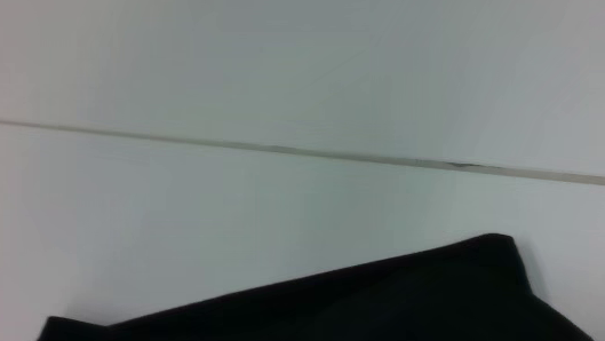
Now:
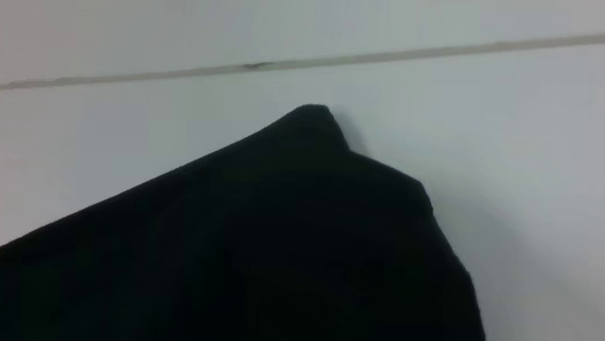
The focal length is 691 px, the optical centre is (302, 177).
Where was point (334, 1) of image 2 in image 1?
[545, 113]
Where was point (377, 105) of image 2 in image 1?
[587, 231]
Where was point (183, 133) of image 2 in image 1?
[388, 222]
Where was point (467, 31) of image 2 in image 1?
out of view
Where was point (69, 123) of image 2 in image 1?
[280, 191]
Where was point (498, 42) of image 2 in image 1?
out of view
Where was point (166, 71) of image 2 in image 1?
[373, 156]
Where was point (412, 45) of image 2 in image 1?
out of view
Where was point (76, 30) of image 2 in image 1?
[288, 100]
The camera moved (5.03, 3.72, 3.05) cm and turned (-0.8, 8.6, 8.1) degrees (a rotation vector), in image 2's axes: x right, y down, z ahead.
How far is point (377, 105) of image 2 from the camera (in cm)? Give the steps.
Same point in image 1: (587, 231)
Lens distortion: small
With the camera's turn undone = (587, 231) rotated by (0.8, -8.6, -8.1) degrees = (476, 187)
Parallax in x = 476 - 377 = 99 px
Pixels from centre = 476 - 302 = 174 px
Depth = (focal length * move right - pixels from centre * move ahead) / parallax = (691 * 5.03 - 174 * 3.05) / 99 = (3475.73 - 530.7) / 99 = 2945.03 / 99 = 29.7 cm
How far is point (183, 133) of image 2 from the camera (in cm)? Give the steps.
Same point in image 1: (388, 222)
Lens distortion: small
With the camera's turn undone = (388, 222) rotated by (0.8, -8.6, -8.1) degrees = (289, 207)
Parallax in x = 289 - 183 = 106 px
Pixels from centre = 289 - 302 = -13 px
Depth = (focal length * move right - pixels from centre * move ahead) / parallax = (691 * 5.03 - (-13) * 3.05) / 106 = (3475.73 - (-39.65)) / 106 = 3515.38 / 106 = 33.2 cm
